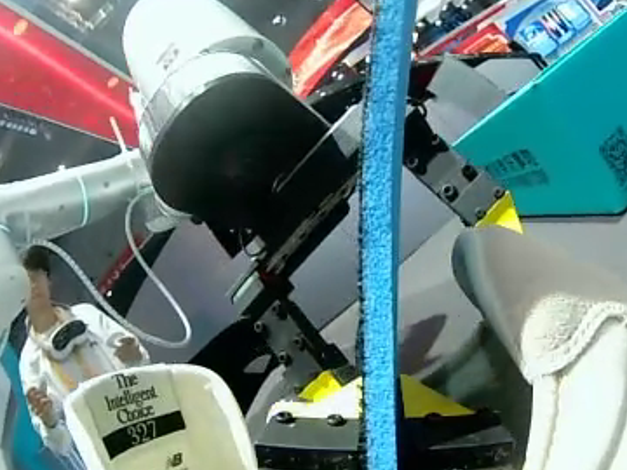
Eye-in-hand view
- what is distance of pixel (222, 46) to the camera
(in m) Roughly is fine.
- about 0.19 m
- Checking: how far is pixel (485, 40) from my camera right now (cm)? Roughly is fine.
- about 572 cm
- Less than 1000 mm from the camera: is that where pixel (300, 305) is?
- nope
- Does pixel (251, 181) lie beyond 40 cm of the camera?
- nope
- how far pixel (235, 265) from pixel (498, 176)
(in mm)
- about 2421 mm
